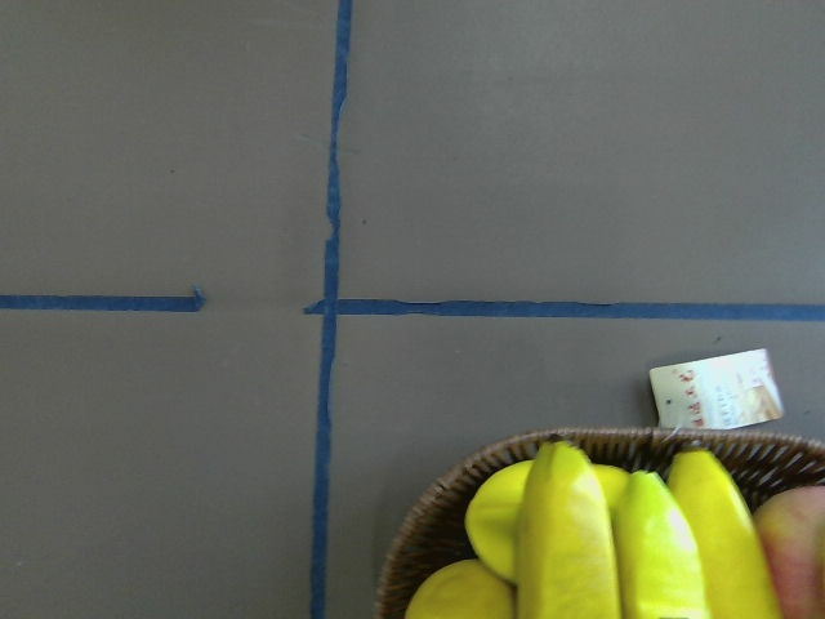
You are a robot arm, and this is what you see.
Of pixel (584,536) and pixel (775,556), pixel (775,556) is lower.
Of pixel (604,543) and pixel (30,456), pixel (30,456) is lower.
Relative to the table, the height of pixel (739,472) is 1.0in.
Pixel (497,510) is 2.6in above the table.
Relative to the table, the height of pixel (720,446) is 1.6in.
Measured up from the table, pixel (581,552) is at 4.2in.
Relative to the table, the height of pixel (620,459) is 1.4in.
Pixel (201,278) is 0.0in above the table.
